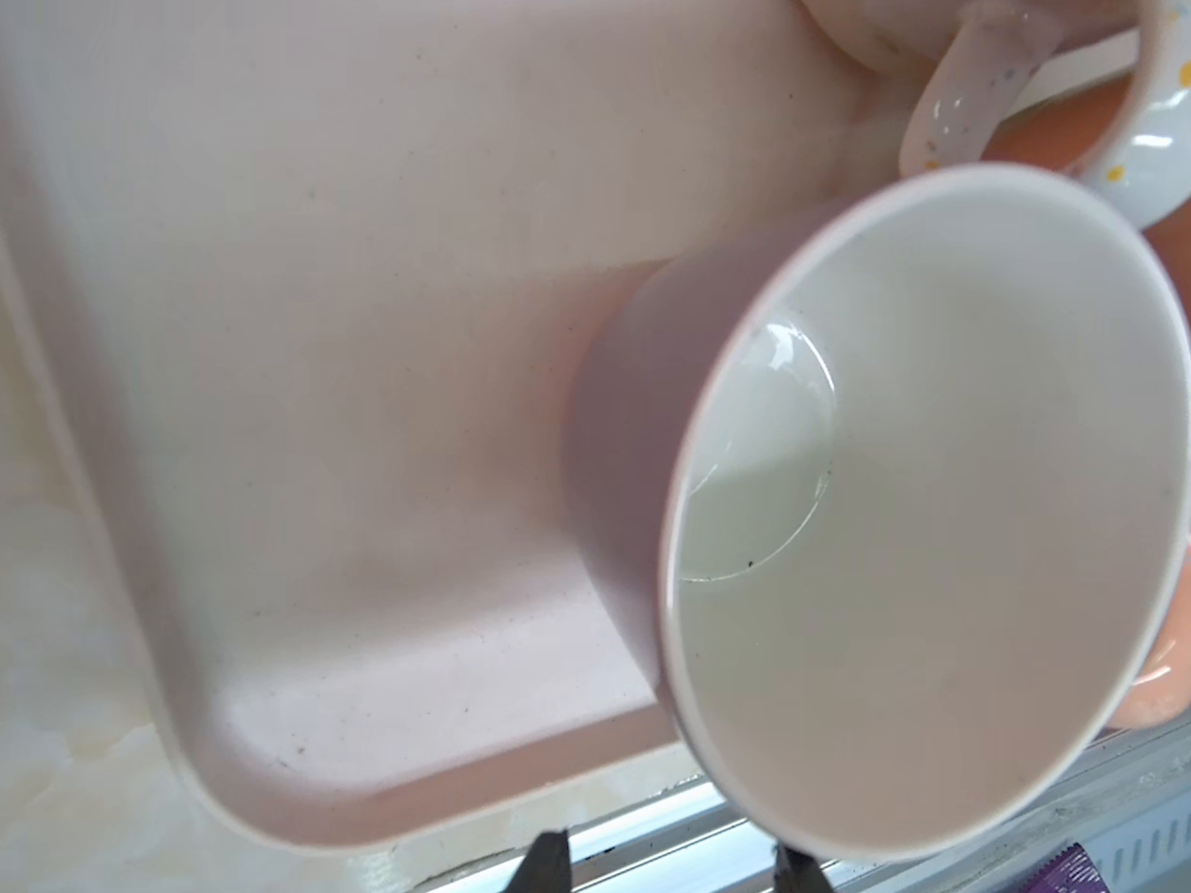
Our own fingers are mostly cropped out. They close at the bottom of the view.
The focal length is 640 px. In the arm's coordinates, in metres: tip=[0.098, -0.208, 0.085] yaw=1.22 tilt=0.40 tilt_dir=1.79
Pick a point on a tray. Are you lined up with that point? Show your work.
Tray: at (330, 168)
Going straight down, the gripper lands at: (563, 641)
Offset right in the image: about -0.041 m
Offset up in the image: about 0.099 m
Image right, in the arm's axes = (cos(yaw), sin(yaw)) = (cos(1.22), sin(1.22)) = (0.344, 0.939)
Image up, in the arm's axes = (-sin(yaw), cos(yaw)) = (-0.939, 0.344)
Move = offset right * image right + offset up * image up = -0.041 * (0.344, 0.939) + 0.099 * (-0.939, 0.344) = (-0.107, -0.004) m
Target = tip + move = (0.098, -0.208) + (-0.107, -0.004) = (-0.009, -0.212) m
Length of the move = sqrt((-0.107)^2 + (-0.004)^2) = 0.107 m
Lined up (within 0.02 m)? 0.107 >= 0.02, so no
